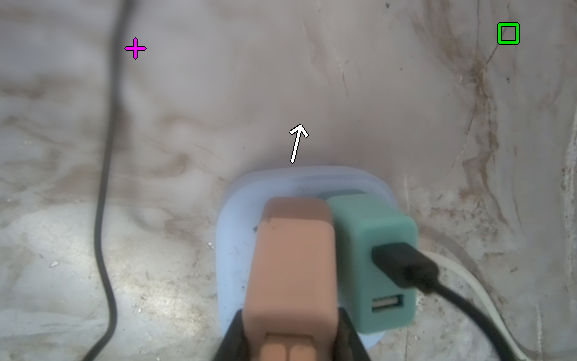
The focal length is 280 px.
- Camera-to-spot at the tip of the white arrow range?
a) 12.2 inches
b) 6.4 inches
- b)
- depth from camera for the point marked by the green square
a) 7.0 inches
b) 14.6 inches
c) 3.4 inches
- a)
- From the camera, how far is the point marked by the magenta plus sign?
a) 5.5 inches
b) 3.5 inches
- a)
